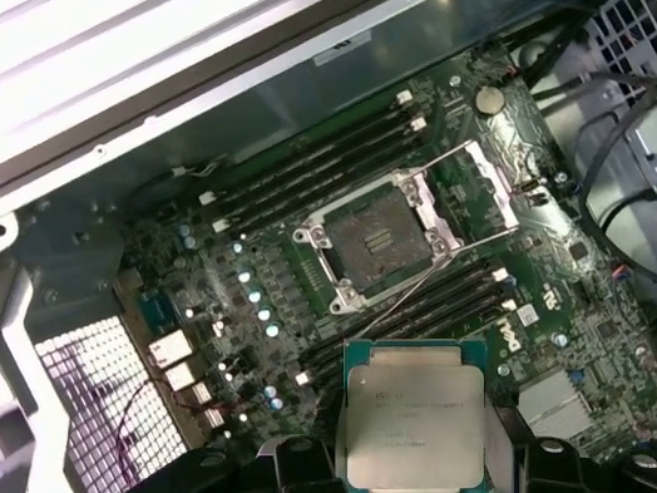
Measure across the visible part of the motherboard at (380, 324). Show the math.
True span ≈ 29.5 cm
Opposite edges: (189, 411), (583, 234)
Apparent span = √((583 - 189)² + (411 - 234)²) = 432 px
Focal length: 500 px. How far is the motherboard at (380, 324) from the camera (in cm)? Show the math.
Depth = focal length × true span / apparent span = 500 × 29.5 / 432 = 34.1 cm
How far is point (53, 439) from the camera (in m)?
0.201
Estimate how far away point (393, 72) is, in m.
0.325
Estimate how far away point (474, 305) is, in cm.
34.2
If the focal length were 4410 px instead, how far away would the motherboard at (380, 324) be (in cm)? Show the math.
Depth = focal length × true span / apparent span = 4410 × 29.5 / 432 = 301.1 cm
